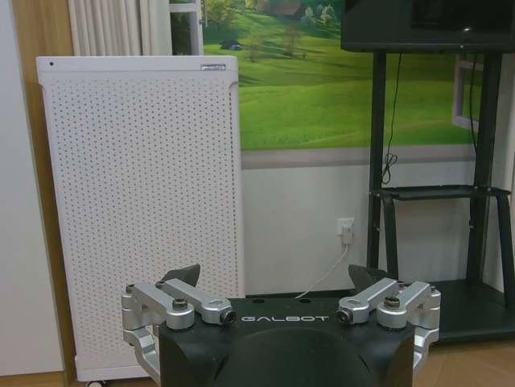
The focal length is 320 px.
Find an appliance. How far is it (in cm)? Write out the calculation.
Position in the image: (141, 210)
Edges: (60, 219), (241, 209)
Span in the image = sqrt((241 - 60)**2 + (219 - 209)**2) = 181 px
True span ~ 54.7 cm
Depth = focal length * true span / span in the image = 320 * 54.7 / 181 = 96.7 cm
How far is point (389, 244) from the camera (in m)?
1.294
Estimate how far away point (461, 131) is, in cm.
152.6
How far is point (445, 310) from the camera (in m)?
1.341
